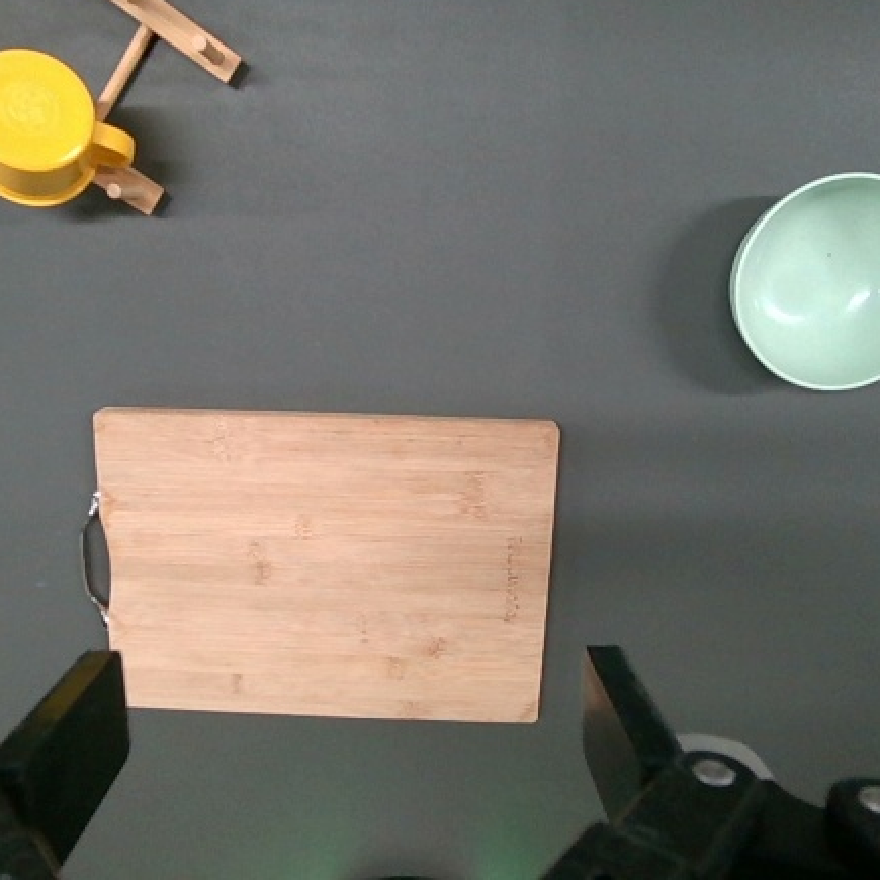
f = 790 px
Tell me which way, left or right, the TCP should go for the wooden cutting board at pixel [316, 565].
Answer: I'm going with left.
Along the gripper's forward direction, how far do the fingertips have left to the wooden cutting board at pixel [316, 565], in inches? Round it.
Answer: 16in forward.
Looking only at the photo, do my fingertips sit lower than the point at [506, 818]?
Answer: No.
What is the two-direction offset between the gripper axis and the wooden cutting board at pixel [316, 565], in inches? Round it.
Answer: Shift 2in left and 4in down.
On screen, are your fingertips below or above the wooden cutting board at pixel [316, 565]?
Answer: The fingertips appear below the wooden cutting board at pixel [316, 565] in the shot.
